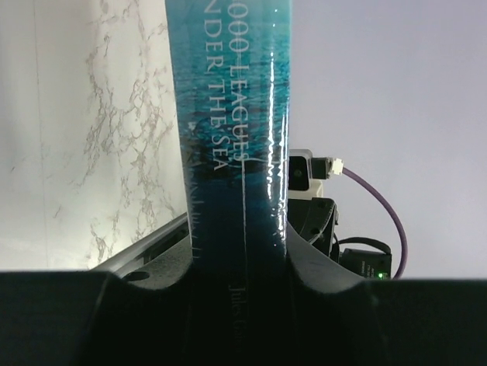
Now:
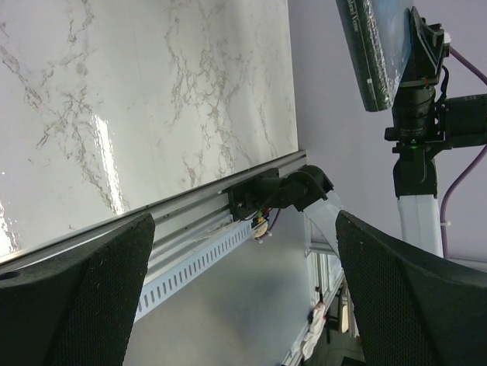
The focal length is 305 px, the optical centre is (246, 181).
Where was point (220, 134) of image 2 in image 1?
[144, 185]
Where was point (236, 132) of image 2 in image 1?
[162, 181]
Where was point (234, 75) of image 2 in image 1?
[169, 112]
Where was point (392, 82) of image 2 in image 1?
moved
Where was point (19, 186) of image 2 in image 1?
out of view
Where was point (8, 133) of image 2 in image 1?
out of view
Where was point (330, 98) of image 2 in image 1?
hidden
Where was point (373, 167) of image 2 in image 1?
hidden
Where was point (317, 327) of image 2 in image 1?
out of view
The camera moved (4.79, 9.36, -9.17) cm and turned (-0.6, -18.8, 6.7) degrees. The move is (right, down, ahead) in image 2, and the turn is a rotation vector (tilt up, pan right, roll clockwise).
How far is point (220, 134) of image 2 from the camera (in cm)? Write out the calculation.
Same point in image 1: (144, 185)
Lens distortion: small
Without the rotation = (144, 185) rotated by (0.6, 18.8, -6.7) degrees = (248, 187)
Disparity in y = 187 - 134 = 53 px
Pixels from centre = 187 - 181 = 6 px
Depth = (focal length * move down - pixels from centre * move ahead) / disparity = (305 * 9.36 - 6 * (-9.17)) / 53 = (2854.8 - (-55.02)) / 53 = 2909.82 / 53 = 54.9 cm
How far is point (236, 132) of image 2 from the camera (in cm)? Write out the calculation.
Same point in image 1: (162, 181)
Lens distortion: small
Without the rotation = (162, 181) rotated by (0.6, 18.8, -6.7) degrees = (264, 182)
Disparity in y = 182 - 132 = 50 px
Pixels from centre = 182 - 181 = 1 px
Depth = (focal length * move down - pixels from centre * move ahead) / disparity = (305 * 9.36 - 1 * (-9.17)) / 50 = (2854.8 - (-9.17)) / 50 = 2863.97 / 50 = 57.3 cm
